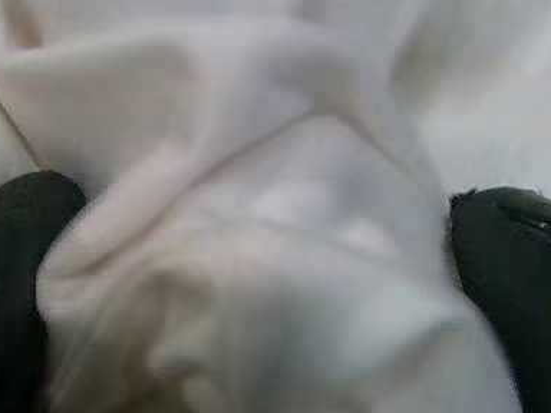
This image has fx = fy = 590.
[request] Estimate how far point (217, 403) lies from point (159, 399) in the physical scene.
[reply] 0.009 m
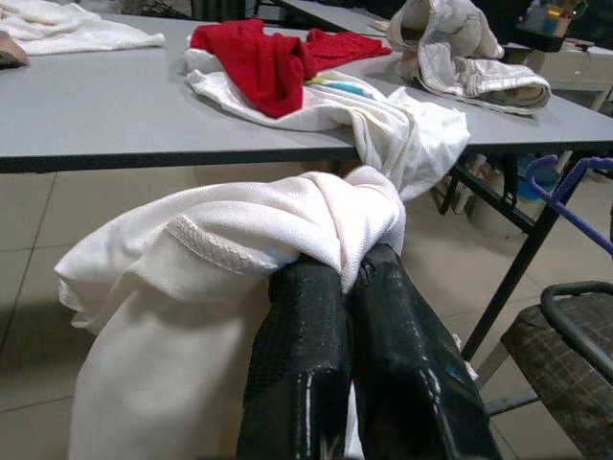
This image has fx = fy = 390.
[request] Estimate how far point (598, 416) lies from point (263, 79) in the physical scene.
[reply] 0.678 m
